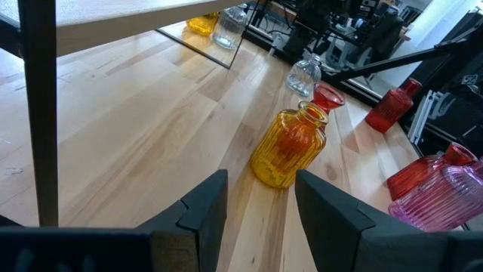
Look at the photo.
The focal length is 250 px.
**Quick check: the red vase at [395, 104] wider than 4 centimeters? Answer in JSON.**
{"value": true}

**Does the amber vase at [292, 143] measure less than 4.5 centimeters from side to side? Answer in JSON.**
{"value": false}

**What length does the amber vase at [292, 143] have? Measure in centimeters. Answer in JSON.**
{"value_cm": 10.1}

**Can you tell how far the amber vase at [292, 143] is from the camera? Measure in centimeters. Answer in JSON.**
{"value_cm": 24.9}

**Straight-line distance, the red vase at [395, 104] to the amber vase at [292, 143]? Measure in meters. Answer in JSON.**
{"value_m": 0.415}

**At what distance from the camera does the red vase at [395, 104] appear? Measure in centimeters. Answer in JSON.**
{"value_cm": 53.8}

